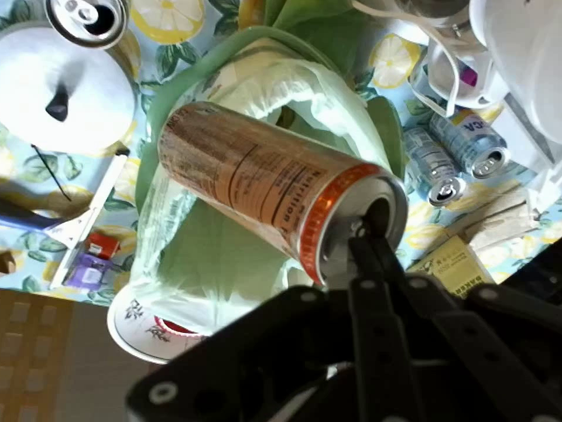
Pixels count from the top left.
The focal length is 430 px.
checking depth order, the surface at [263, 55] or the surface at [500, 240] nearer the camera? Between the surface at [263, 55] and the surface at [500, 240], the one that comes first in depth is the surface at [263, 55].
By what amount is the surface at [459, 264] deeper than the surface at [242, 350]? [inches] The surface at [459, 264] sits deeper in the scene than the surface at [242, 350], by 27.9 inches.
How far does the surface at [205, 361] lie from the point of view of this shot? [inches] The distance from the camera to the surface at [205, 361] is 3.7 inches.
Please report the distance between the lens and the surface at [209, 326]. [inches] The estimated depth of the surface at [209, 326] from the camera is 17.6 inches.
